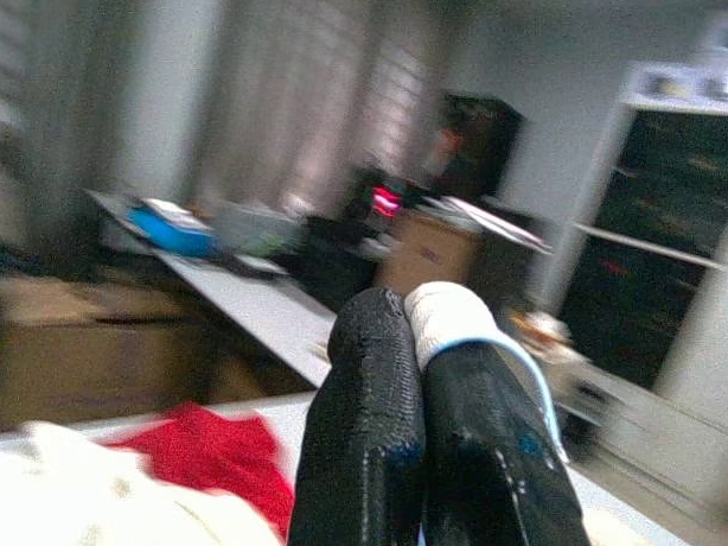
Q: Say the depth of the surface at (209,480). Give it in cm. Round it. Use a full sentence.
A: The range from the camera to the surface at (209,480) is 50 cm.
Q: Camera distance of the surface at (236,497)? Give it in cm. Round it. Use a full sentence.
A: Seen from the camera, the surface at (236,497) lies at a depth of 46 cm.
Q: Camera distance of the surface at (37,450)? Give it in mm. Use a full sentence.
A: The z-distance from the camera to the surface at (37,450) is 498 mm.
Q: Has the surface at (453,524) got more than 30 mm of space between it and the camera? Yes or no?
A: Yes
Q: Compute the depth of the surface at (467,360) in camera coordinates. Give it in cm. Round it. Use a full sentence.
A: In this image, the depth of the surface at (467,360) is roughly 7 cm.
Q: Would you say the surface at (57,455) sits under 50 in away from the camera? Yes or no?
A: Yes
